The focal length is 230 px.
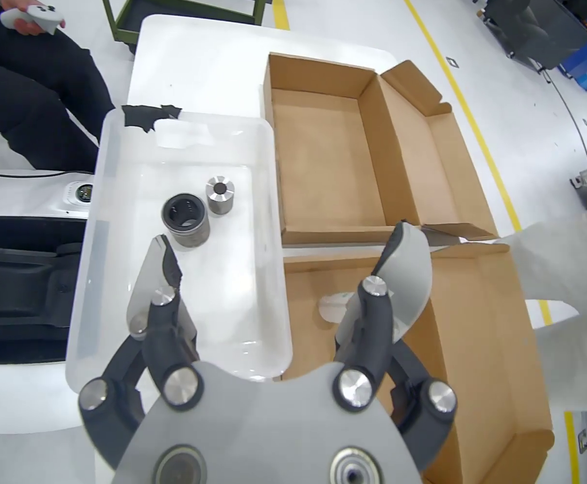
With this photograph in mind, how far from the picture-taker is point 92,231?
21.1 centimetres

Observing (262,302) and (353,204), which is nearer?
(262,302)

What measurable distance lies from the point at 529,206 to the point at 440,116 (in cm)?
170.4

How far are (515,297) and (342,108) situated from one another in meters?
0.48

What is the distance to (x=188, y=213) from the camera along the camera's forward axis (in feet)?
1.00

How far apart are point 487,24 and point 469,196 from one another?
361.9 cm

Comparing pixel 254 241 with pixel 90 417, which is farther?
pixel 254 241

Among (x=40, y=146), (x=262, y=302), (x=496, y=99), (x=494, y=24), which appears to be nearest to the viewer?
(x=262, y=302)

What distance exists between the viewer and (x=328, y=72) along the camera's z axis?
410mm

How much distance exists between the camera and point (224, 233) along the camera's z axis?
0.34 metres

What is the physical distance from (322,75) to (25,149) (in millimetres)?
679

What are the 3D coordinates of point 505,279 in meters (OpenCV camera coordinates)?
(0.386, 0.070, 0.427)

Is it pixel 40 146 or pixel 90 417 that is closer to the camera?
pixel 90 417

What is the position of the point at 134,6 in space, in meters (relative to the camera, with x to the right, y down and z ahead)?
(-0.789, -1.171, 0.952)

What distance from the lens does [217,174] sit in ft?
1.18

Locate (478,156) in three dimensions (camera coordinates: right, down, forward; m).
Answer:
(1.268, -0.584, 1.562)

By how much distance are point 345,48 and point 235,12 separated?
1018mm

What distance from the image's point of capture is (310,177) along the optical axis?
1.305ft

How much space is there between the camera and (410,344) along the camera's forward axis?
0.35m

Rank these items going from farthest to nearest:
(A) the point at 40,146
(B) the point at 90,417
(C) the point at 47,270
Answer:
1. (C) the point at 47,270
2. (A) the point at 40,146
3. (B) the point at 90,417

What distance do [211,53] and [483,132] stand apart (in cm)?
204.7

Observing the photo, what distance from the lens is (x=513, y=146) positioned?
1749 millimetres

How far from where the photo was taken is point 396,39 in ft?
5.51
